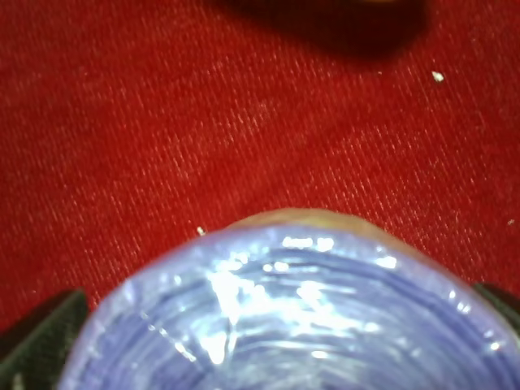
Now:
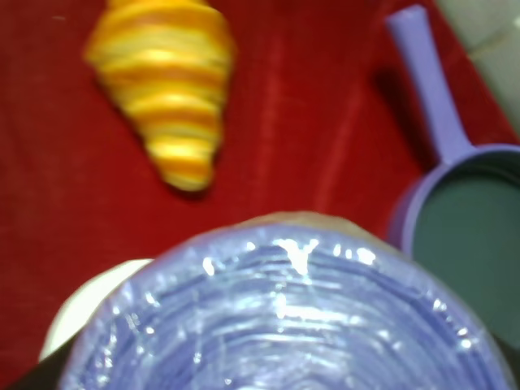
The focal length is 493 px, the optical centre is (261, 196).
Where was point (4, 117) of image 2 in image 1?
out of view
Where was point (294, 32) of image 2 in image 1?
out of view
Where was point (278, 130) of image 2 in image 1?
out of view
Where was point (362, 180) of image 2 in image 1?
out of view
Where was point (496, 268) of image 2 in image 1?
out of view
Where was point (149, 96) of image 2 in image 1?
out of view
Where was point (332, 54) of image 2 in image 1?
out of view
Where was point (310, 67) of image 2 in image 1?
out of view
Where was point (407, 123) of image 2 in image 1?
out of view
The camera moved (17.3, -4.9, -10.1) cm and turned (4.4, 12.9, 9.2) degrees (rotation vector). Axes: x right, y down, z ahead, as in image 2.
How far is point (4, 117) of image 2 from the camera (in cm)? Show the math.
In image 1: out of view, so can't triangulate
Depth ~ 30.2 cm
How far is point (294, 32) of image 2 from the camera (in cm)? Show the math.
In image 1: out of view, so can't triangulate
Depth ~ 34.9 cm
